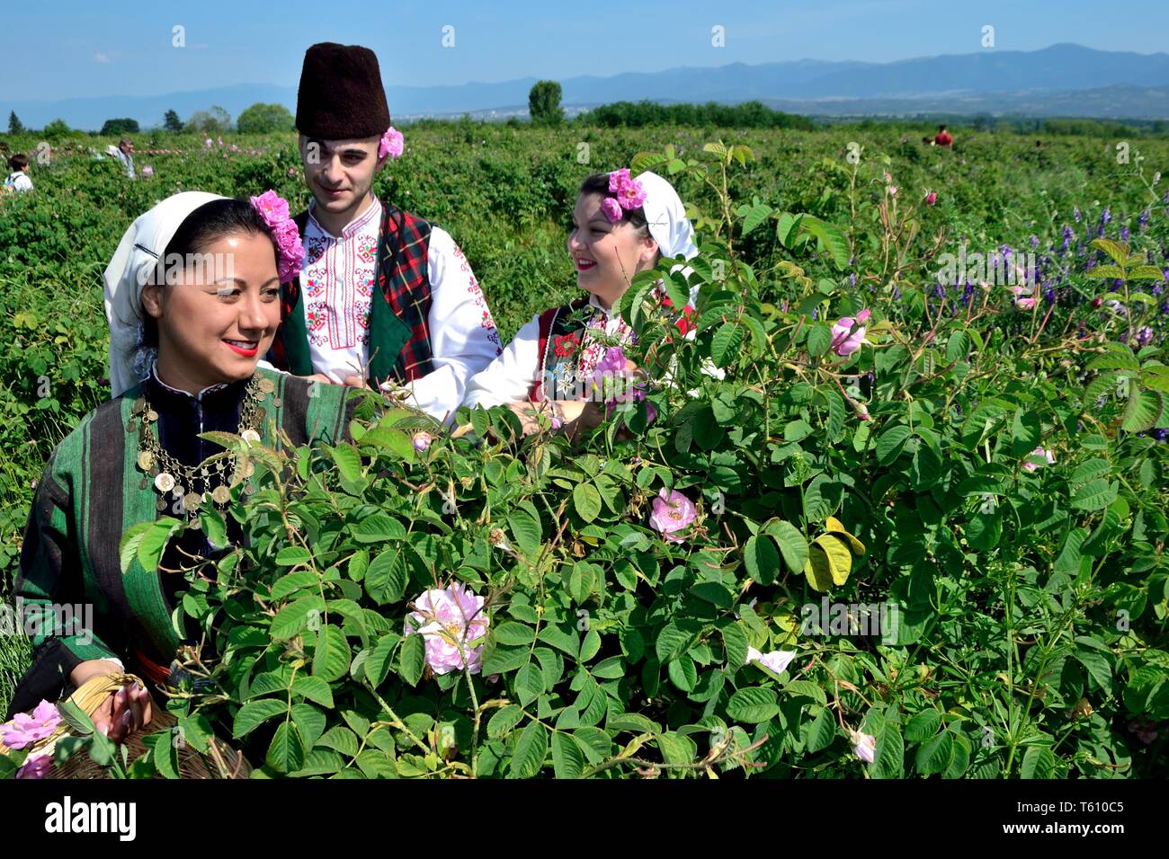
Where along the depth axis is the woman with white headscarf at [594, 317], counting from the camera in feet? Answer: 7.0
What's the distance to the surface at [298, 339] from the camera position in feet? Answer: 7.5
Say the depth of the white headscarf at [136, 277]. Use feet. Answer: 5.8
Which is nearer to the camera, would you say: the coin necklace or the surface at [523, 364]? Answer: coin necklace
Depth to the surface at [868, 538], please. Use feet. Answer: 4.6
Looking at this photo, what's the depth of the surface at [1003, 486] in feet? Answer: 4.5
